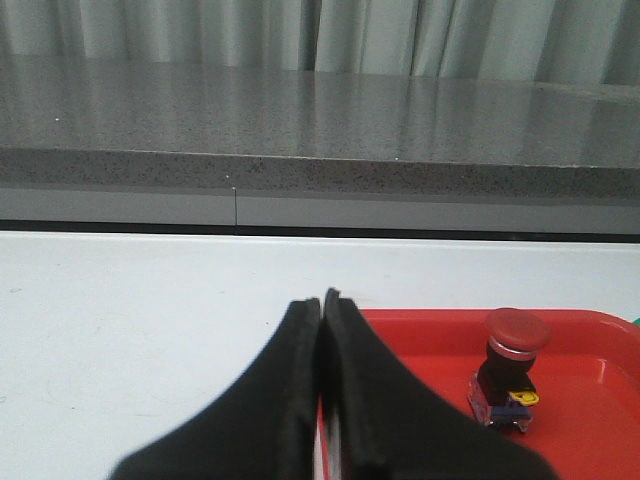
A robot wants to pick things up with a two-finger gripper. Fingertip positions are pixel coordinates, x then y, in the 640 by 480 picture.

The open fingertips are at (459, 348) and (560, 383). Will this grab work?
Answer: Yes

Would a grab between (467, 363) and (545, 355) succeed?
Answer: Yes

